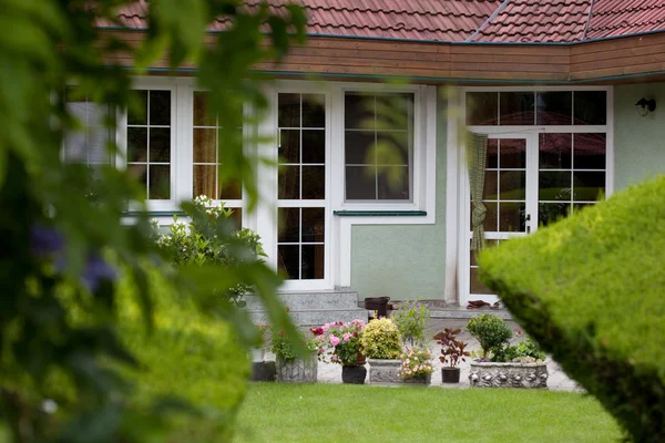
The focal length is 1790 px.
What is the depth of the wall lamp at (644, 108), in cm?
2203.3
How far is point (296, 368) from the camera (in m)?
15.59
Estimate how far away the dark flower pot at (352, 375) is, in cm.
1575.9
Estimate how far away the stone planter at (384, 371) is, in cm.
1573.2
